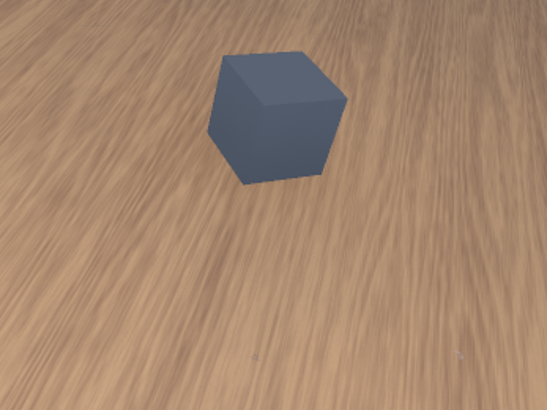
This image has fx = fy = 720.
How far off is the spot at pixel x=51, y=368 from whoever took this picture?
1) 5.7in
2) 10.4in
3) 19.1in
1
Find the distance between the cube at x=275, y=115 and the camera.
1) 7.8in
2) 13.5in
1
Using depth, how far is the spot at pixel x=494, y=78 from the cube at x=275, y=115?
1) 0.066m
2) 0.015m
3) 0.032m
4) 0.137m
4
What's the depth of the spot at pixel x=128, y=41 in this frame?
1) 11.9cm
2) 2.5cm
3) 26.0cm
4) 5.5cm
3
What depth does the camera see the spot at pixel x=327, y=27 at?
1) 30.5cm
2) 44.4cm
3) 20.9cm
1
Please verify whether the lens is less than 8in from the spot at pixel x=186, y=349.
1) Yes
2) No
1
